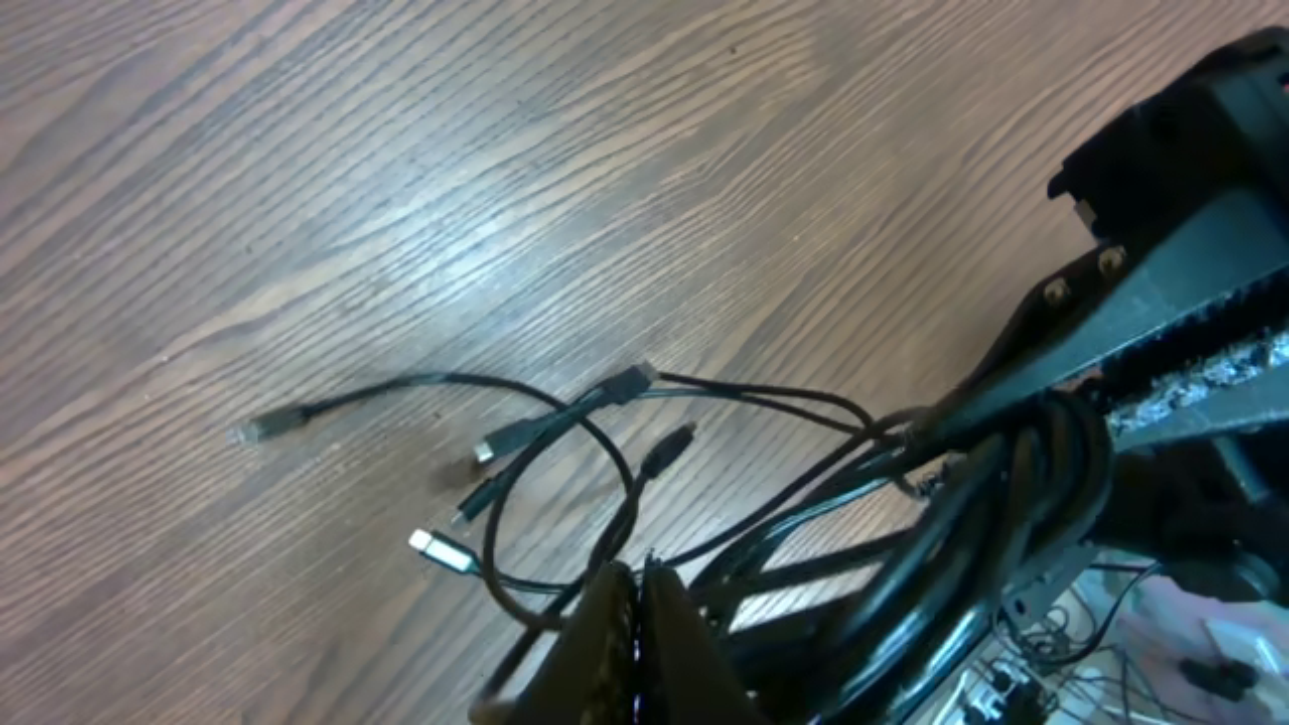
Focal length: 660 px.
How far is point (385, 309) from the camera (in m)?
0.338
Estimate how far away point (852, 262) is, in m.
0.416
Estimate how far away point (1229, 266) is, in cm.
12.6
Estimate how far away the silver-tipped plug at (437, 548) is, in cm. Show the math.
Real size ~ 3.9 cm
Edge pixels: (412, 535), (479, 569)
Size in pixels = sqrt((479 - 412)**2 + (569 - 535)**2) = 75 px
Distance from the camera = focal length * real size / size in pixels = 660 * 3.9 / 75 = 34.3 cm
